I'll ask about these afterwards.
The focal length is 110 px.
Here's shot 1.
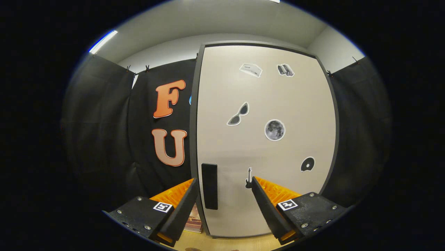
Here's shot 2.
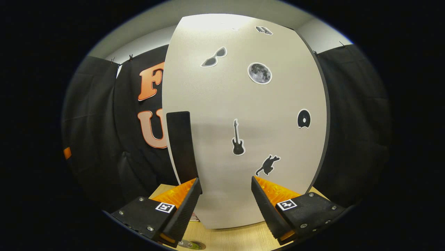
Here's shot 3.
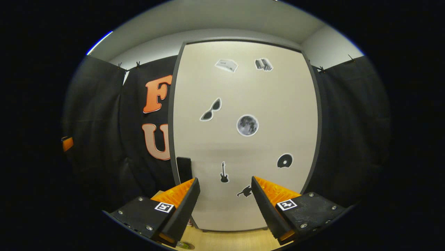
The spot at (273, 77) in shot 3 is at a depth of 21.5cm.
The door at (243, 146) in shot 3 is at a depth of 22.7cm.
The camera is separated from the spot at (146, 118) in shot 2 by 45.8cm.
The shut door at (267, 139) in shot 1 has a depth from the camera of 21.6cm.
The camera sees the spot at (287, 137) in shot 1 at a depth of 21.2cm.
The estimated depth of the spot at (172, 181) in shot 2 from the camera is 50.4cm.
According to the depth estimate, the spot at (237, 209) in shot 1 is 21.8cm from the camera.
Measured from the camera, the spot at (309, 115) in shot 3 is 21.7cm away.
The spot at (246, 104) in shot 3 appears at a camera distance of 22.1cm.
